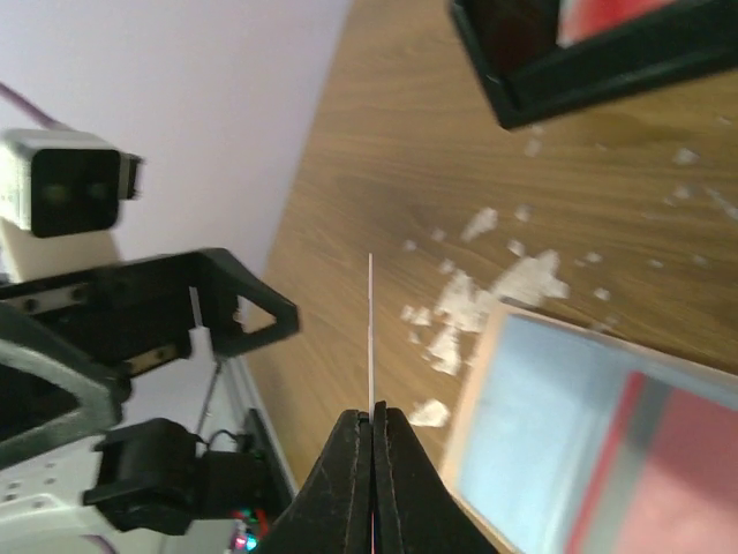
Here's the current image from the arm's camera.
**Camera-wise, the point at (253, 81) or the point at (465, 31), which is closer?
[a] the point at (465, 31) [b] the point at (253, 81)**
a

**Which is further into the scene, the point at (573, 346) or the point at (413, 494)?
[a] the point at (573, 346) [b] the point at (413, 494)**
a

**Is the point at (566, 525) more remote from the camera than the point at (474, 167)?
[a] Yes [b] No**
b

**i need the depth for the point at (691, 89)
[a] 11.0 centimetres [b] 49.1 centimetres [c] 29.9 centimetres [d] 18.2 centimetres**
d

